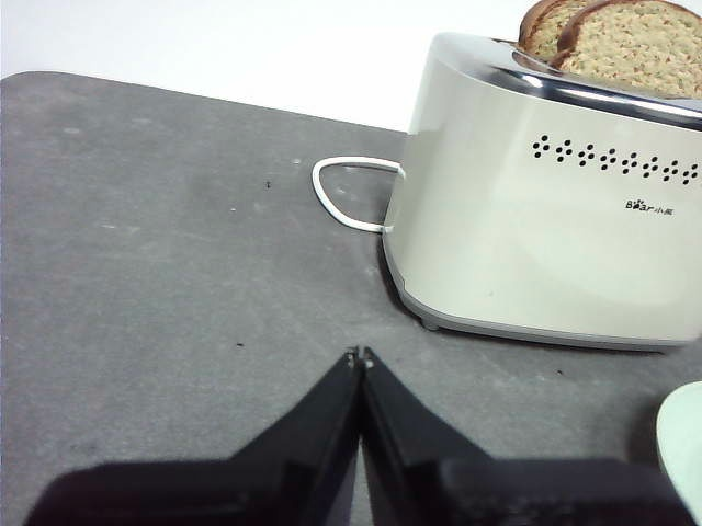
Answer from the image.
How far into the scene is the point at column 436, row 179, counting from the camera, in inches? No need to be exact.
Approximately 12 in.

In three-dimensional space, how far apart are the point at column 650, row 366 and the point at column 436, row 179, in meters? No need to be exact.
Approximately 0.22 m.

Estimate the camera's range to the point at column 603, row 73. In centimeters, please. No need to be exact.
Approximately 35 cm.

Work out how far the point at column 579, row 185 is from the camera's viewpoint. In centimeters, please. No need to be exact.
Approximately 29 cm.

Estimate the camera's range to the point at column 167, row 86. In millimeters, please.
Approximately 722 mm.

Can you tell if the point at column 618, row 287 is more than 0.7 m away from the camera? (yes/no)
No.

